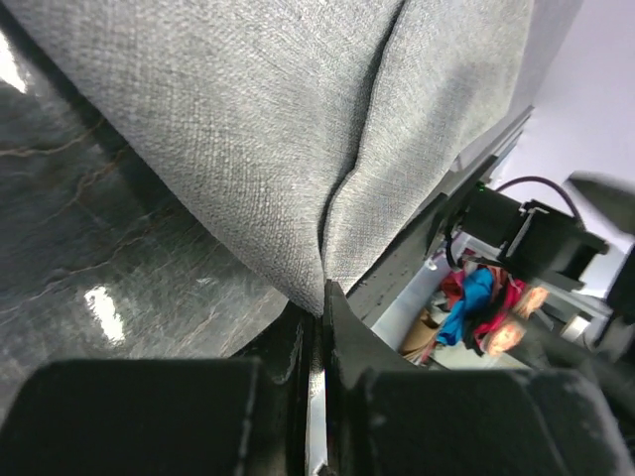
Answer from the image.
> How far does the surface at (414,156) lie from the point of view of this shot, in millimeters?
188 mm
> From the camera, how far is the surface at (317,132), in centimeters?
13.3 cm
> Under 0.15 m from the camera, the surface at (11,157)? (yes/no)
yes
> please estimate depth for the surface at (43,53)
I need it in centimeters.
6.3 cm
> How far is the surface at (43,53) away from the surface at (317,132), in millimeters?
82 mm
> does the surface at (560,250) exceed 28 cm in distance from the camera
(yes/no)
yes
